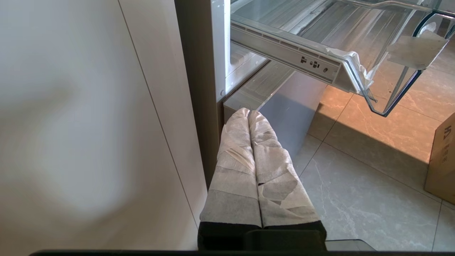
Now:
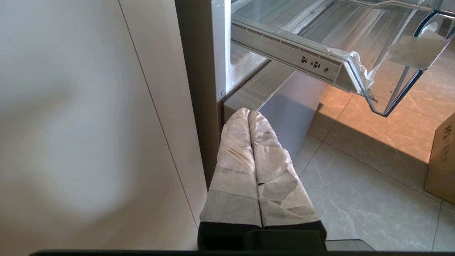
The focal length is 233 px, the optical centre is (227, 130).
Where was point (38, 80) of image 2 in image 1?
[39, 80]
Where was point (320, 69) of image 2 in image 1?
[320, 69]
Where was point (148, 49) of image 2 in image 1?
[148, 50]
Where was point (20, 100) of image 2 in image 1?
[20, 100]
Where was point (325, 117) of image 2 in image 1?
[325, 118]
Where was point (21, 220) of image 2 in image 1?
[21, 219]
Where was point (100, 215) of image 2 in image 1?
[100, 215]
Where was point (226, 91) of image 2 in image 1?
[225, 91]
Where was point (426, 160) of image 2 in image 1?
[426, 160]
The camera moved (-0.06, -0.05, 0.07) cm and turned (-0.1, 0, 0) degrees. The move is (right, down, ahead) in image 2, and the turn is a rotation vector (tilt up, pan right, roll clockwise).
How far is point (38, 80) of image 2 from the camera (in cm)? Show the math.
Match in image 1: (39, 80)
Lens distortion: small
Corrected for the turn = (39, 80) rotated by (0.1, 0, 0) degrees = (39, 80)
Parallax in x = 39 - 38 = 1 px, too small to triangulate
Depth ≈ 17.2 cm
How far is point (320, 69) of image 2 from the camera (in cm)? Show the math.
Match in image 1: (320, 69)
Lens distortion: small
Corrected for the turn = (320, 69) rotated by (0.1, 0, 0) degrees = (320, 69)
Parallax in x = 320 - 320 = 0 px, too small to triangulate
Depth ≈ 31.7 cm
